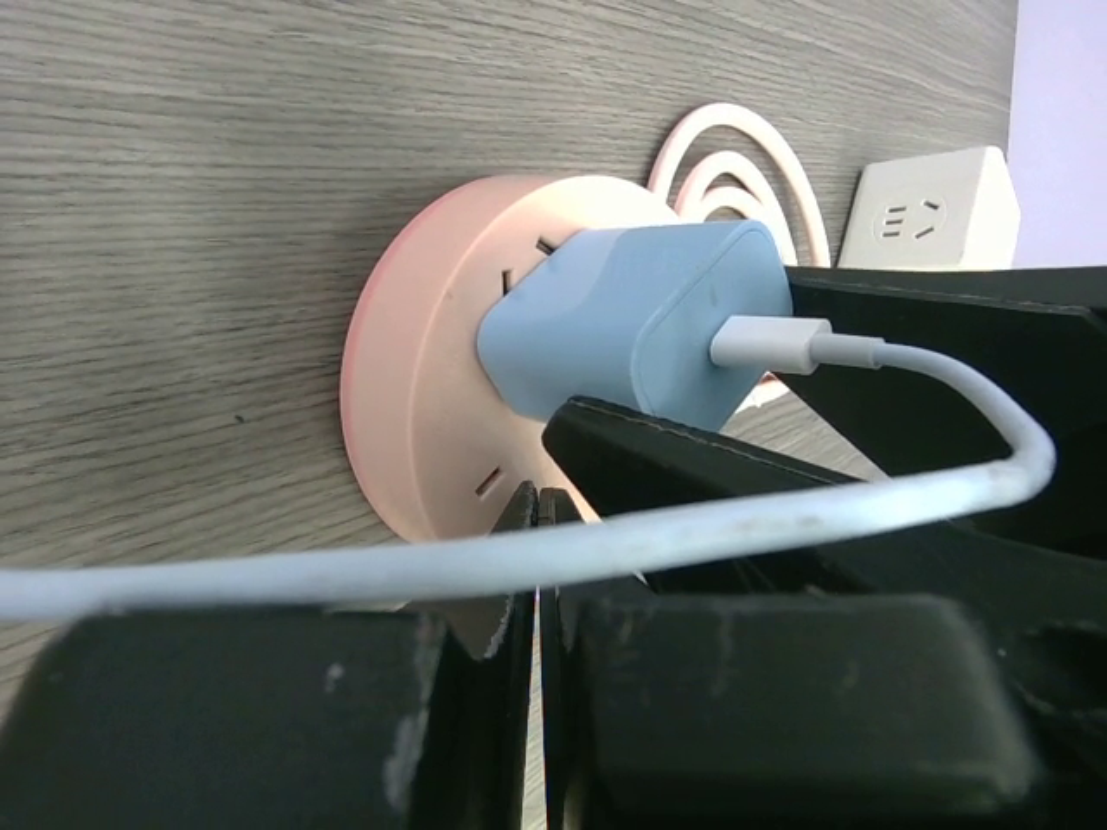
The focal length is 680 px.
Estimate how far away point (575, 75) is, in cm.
19.0
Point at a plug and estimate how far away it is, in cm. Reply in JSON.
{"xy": [613, 320], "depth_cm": 10.9}
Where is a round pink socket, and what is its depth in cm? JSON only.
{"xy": [440, 450], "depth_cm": 13.2}
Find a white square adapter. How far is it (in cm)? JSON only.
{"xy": [940, 211], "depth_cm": 29.2}
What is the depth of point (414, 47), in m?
0.154
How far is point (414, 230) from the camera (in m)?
0.142
